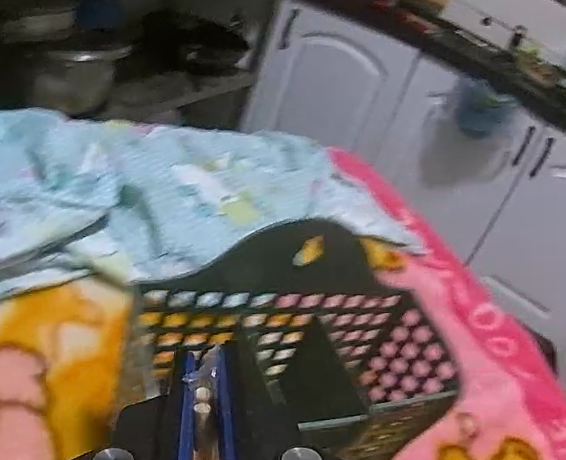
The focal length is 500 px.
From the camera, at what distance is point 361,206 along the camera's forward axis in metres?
0.645

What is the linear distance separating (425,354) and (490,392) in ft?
0.682

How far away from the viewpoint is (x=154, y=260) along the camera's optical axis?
0.396 m

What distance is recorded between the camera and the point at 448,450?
36.7cm

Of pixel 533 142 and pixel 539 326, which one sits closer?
pixel 533 142

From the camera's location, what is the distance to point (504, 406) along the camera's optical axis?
433 millimetres

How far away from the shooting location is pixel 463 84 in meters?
1.273

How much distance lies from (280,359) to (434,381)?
0.094 meters

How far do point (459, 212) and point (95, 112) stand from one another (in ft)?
3.483

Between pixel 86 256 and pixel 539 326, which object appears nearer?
pixel 86 256

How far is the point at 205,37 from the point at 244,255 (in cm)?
124.4

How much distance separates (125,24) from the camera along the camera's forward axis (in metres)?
1.355

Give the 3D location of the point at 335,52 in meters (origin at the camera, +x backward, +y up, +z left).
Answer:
(-1.410, 0.515, -0.164)

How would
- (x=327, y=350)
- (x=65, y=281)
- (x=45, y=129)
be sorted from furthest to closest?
(x=45, y=129)
(x=65, y=281)
(x=327, y=350)

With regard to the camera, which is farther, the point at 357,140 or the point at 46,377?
the point at 357,140

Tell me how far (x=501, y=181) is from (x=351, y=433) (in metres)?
1.302

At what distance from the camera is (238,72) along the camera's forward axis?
1.424 metres

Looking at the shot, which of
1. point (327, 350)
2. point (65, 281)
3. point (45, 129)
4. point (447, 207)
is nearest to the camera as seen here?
point (327, 350)

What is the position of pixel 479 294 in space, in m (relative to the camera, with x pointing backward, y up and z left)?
(-0.574, -0.075, -0.239)

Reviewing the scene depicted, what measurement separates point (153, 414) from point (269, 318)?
182 millimetres

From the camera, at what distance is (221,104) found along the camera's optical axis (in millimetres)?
1550

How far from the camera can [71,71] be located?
800 millimetres

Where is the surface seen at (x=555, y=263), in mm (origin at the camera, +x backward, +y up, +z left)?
(-1391, -94, -849)
